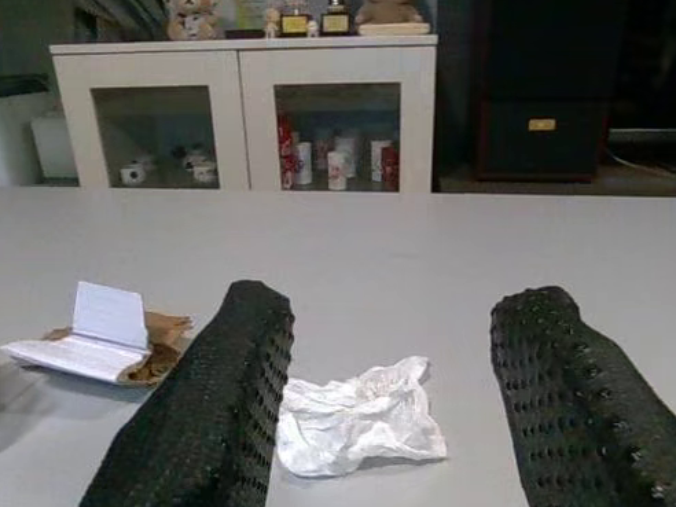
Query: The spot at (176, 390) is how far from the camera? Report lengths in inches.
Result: Close to 2.7 inches.
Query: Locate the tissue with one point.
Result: (363, 421)
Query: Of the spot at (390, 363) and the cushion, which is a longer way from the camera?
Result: There isn't a cushion in this view.
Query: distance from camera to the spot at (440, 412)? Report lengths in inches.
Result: Maybe 10.6 inches.
